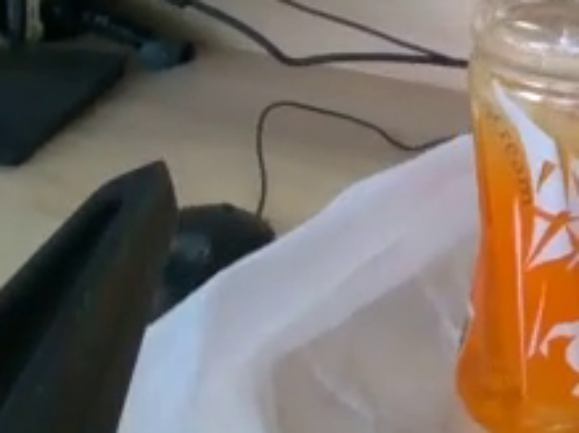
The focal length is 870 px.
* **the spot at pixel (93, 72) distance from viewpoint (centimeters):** 68
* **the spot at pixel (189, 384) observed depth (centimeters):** 26
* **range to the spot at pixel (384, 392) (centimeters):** 35
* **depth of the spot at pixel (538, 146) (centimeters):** 25
